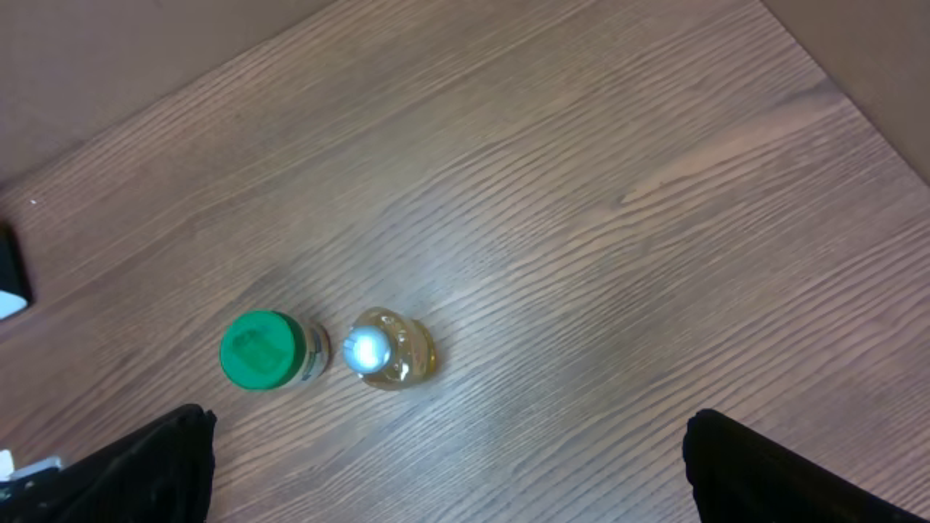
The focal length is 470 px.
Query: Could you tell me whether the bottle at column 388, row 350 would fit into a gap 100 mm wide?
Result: Yes
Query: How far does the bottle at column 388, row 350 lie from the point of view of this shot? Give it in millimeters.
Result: 366 mm
